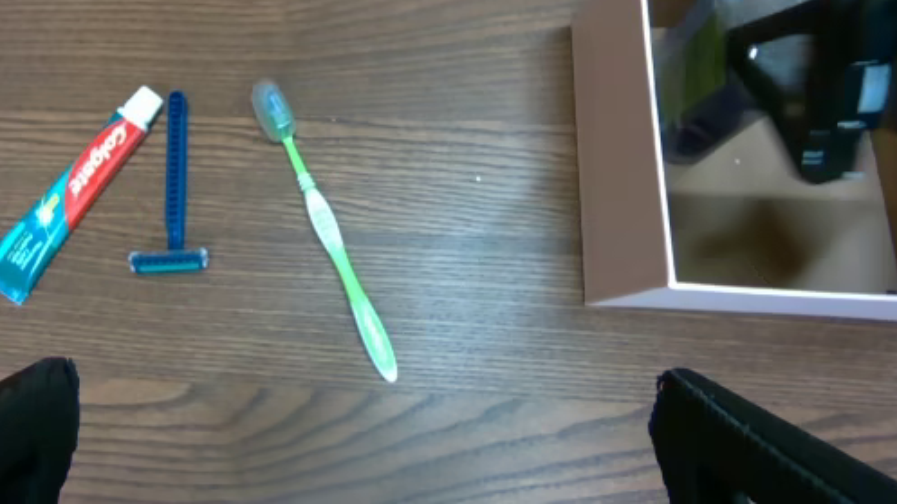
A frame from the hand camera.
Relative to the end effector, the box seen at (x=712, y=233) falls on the right.
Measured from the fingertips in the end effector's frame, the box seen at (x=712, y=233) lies 20.4 cm right, 10.9 cm down and 22.8 cm forward.
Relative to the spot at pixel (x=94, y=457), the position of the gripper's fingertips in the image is higher.
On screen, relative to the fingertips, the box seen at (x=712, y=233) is higher.
